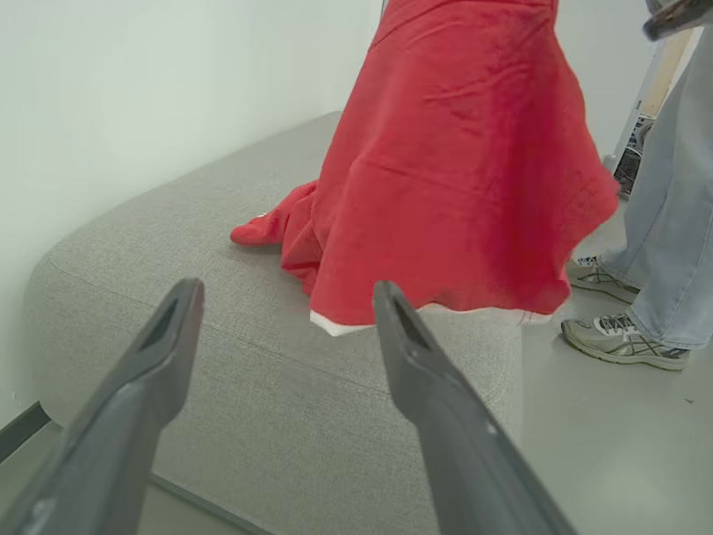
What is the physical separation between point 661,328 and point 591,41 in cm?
104.7

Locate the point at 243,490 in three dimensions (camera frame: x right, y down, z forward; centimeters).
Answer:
(-11.7, 23.6, 43.0)

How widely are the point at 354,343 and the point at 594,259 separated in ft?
3.603

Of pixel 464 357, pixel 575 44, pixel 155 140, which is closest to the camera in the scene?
pixel 464 357

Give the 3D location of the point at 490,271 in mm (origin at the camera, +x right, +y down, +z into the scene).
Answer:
(84, 3, 288)

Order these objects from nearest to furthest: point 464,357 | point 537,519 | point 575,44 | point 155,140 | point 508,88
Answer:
point 537,519 < point 508,88 < point 464,357 < point 155,140 < point 575,44

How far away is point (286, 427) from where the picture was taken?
382 millimetres

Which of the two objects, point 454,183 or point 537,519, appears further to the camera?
point 454,183

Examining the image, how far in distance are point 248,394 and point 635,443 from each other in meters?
0.758

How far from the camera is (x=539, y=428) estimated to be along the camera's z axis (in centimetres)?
81.0

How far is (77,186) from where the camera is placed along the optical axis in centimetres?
53.9

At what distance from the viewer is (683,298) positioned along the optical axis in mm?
949

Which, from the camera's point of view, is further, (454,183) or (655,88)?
(655,88)

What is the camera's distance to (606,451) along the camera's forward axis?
0.789 m

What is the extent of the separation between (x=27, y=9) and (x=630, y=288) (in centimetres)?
139.6

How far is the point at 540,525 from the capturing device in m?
0.072

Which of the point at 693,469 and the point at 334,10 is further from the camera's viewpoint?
the point at 334,10

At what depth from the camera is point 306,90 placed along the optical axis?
3.656ft

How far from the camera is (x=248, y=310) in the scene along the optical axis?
16.05 inches

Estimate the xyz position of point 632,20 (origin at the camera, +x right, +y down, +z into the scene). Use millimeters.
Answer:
(870, -783, 1479)

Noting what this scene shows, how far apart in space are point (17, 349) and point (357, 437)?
0.490 meters

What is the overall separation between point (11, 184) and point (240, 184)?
0.294 m

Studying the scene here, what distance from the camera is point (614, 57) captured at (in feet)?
5.105
